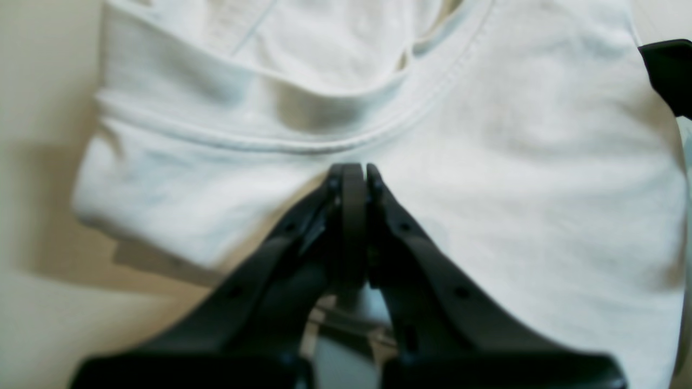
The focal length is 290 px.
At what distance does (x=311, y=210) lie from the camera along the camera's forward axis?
0.09 metres

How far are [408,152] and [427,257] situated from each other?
80mm

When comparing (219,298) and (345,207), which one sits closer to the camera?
(219,298)

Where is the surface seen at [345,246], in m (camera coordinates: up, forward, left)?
(-0.016, 0.098, 0.002)

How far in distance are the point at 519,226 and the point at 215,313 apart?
142mm

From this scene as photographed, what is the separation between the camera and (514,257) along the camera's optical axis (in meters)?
0.14

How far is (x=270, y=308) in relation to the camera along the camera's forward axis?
6.6 cm

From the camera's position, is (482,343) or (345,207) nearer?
(482,343)

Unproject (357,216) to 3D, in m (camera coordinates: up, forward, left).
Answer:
(-0.006, 0.099, -0.002)

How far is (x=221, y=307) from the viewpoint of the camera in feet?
0.19

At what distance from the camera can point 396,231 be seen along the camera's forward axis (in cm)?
8.4

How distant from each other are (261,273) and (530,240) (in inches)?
5.31

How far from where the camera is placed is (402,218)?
0.09 meters

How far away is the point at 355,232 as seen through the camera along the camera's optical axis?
0.322 feet

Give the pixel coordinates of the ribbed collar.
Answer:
(334, 142)

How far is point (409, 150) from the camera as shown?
14.4 centimetres

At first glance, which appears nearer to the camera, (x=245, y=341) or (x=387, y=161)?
(x=245, y=341)

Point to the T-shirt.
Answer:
(514, 162)

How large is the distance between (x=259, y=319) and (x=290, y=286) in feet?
0.05
